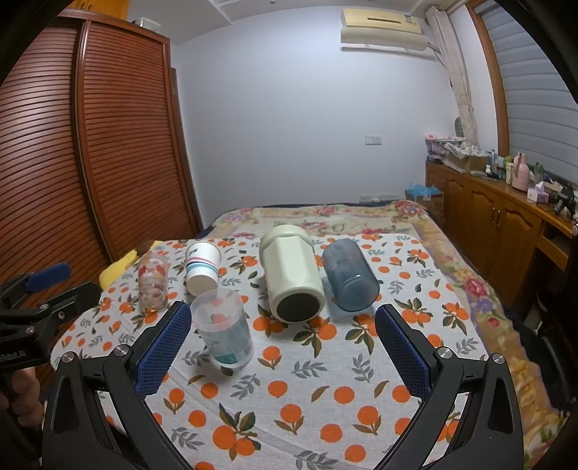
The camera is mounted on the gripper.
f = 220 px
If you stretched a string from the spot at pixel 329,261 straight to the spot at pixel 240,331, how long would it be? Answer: About 0.17 meters.
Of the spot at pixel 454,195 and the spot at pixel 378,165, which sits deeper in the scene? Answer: The spot at pixel 378,165.
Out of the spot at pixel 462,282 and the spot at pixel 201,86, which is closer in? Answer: The spot at pixel 462,282.
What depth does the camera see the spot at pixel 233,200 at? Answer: About 2.43 meters.
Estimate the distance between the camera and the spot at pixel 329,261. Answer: About 0.32 meters.
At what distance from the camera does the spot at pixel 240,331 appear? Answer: About 0.21 meters.
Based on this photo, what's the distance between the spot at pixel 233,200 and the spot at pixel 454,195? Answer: About 2.22 meters.
